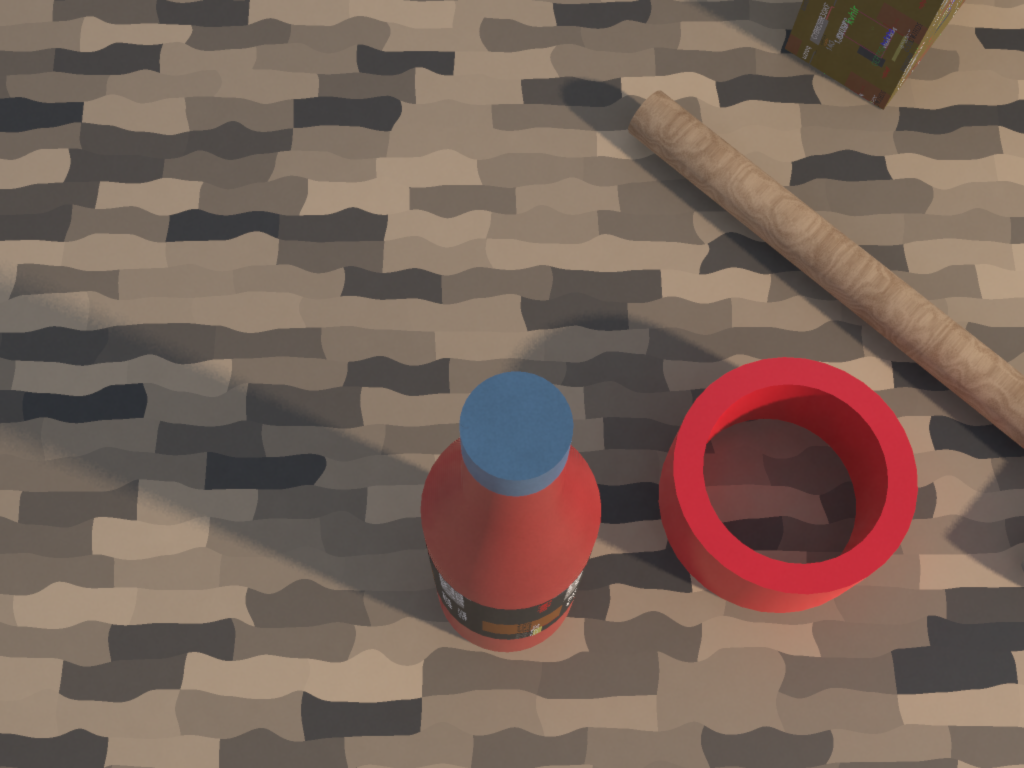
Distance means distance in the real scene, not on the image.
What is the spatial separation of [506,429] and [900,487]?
0.811 ft

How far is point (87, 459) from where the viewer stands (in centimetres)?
56.7

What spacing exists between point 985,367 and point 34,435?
42.5 cm

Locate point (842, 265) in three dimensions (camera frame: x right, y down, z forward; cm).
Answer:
(15.0, -5.4, 57.7)

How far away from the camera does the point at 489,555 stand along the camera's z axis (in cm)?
39.3

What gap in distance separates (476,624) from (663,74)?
304mm

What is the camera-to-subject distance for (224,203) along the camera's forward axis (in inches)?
23.98

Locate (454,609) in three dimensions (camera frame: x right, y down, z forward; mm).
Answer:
(-22, 86, 483)

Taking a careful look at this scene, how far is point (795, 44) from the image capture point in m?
0.633

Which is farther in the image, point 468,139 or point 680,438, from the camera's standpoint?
point 468,139

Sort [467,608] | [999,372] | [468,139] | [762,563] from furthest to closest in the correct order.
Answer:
[468,139]
[999,372]
[762,563]
[467,608]

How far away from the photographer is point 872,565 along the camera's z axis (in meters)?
0.508

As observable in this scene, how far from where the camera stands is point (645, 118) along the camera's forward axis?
1.974ft

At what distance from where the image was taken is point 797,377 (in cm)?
53.4

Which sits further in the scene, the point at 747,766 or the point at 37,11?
the point at 37,11

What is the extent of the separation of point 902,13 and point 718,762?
0.338 m

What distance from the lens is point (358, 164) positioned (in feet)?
2.025

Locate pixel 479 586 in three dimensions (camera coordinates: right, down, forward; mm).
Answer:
(-10, 65, 409)

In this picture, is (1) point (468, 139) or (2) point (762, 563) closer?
(2) point (762, 563)

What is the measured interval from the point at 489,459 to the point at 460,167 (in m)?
0.314

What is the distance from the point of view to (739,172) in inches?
23.24

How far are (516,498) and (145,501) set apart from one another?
26.8cm

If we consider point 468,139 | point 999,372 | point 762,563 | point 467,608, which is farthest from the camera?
point 468,139
